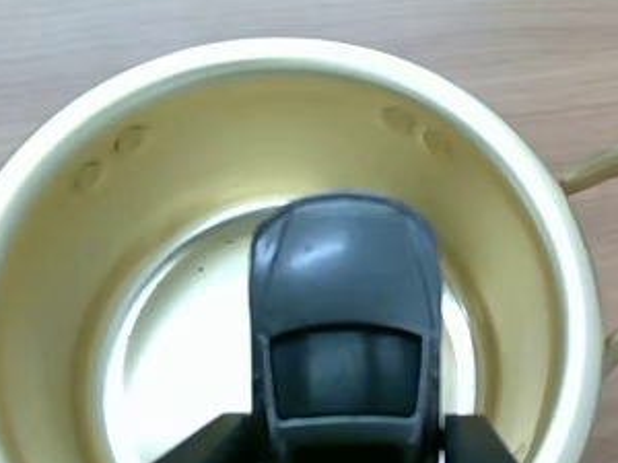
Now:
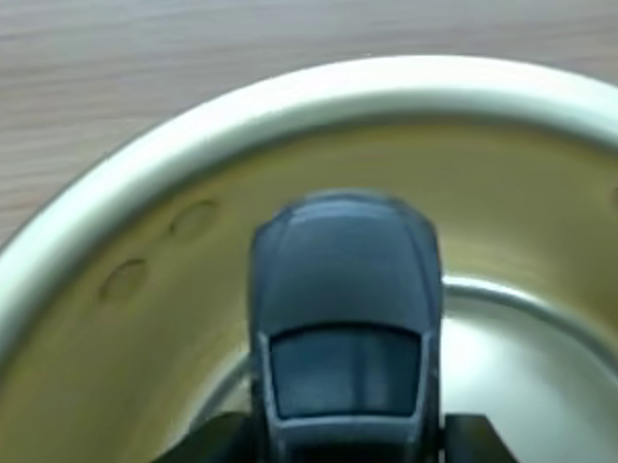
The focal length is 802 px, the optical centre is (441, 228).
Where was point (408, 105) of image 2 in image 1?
[259, 65]
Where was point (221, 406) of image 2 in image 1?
[144, 290]
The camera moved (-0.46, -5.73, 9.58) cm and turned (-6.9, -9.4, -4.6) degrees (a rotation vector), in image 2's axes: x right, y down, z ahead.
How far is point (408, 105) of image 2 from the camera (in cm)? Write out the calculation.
Match in image 1: (259, 65)
Lens distortion: small
With the camera's turn undone = (259, 65) rotated by (6.9, 9.4, 4.6) degrees = (407, -43)
Parallax in y = -43 − 105 = -148 px
Pixels from centre = -43 − 228 = -271 px
Depth = (focal length × move down − pixels from centre × move ahead) ÷ parallax = (802 × (-5.73) − (-271) × 9.58) ÷ (-148) = (-4595.46 − (-2596.18)) ÷ (-148) = -1999.28 ÷ (-148) = 13.5 cm
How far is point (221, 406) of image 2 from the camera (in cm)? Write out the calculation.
Match in image 1: (144, 290)
Lens distortion: small
With the camera's turn undone = (144, 290) rotated by (6.9, 9.4, 4.6) degrees = (286, 175)
Parallax in y = 175 − 406 = -231 px
Pixels from centre = 175 − 228 = -53 px
Depth = (focal length × move down − pixels from centre × move ahead) ÷ parallax = (802 × (-5.73) − (-53) × 9.58) ÷ (-231) = (-4595.46 − (-507.74)) ÷ (-231) = -4087.72 ÷ (-231) = 17.7 cm
